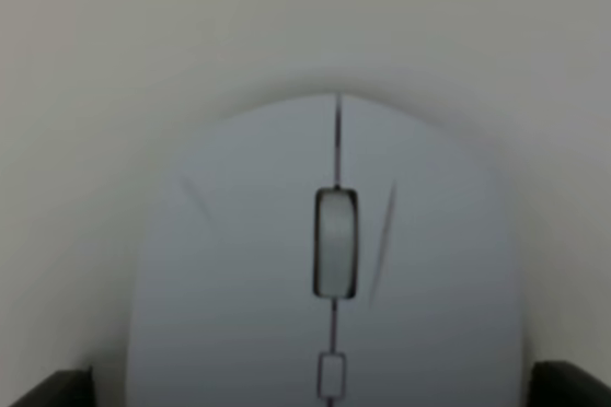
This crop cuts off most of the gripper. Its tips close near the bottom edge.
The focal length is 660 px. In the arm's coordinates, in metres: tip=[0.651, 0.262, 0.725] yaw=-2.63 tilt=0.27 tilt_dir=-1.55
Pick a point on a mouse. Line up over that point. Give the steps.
Mouse: pixel (330, 290)
Where the gripper would land: (310, 389)
Error right in the picture ≈ -0.001 m
Error up in the picture ≈ 0.026 m
Picture right, in the arm's axes = (cos(yaw), sin(yaw)) = (cos(-2.63), sin(-2.63)) = (-0.872, -0.490)
Picture up, in the arm's axes = (-sin(yaw), cos(yaw)) = (0.490, -0.872)
Move = error right × picture right + error up × picture up = -0.001 × (-0.872, -0.490) + 0.026 × (0.490, -0.872) = (0.014, -0.022) m
Target = tip + move = (0.651, 0.262) + (0.014, -0.022) = (0.665, 0.240) m
Length of the move = √(0.014² + (-0.022)²) = 0.026 m
Lined up already (within 0.02 m)? 0.026 ≥ 0.02, so no
